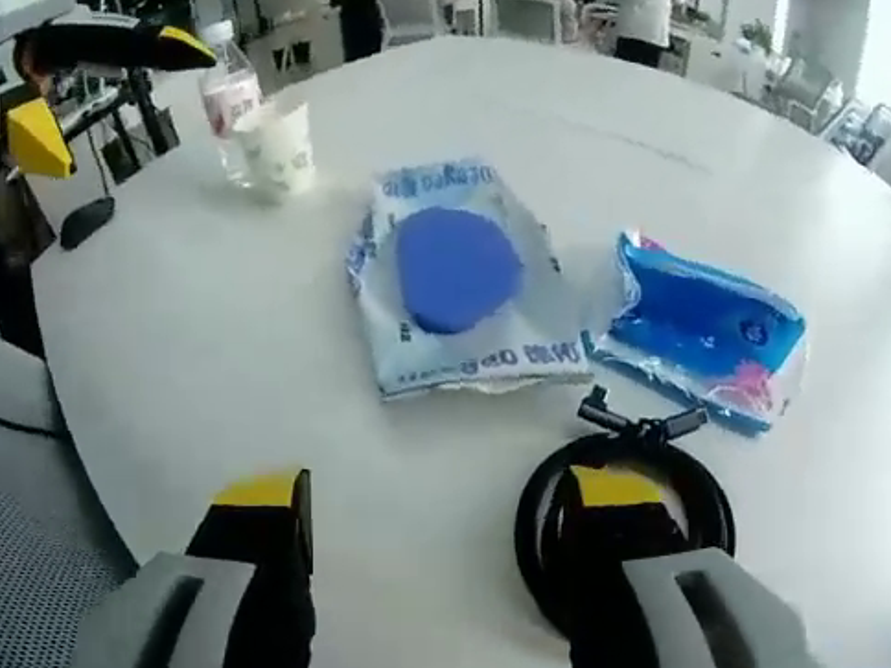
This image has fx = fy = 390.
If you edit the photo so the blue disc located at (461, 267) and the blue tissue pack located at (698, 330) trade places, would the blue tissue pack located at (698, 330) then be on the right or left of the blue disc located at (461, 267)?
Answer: Left.
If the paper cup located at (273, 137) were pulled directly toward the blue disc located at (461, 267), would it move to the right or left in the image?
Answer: Right.
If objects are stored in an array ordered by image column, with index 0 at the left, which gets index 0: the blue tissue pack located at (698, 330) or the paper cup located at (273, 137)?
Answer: The paper cup.
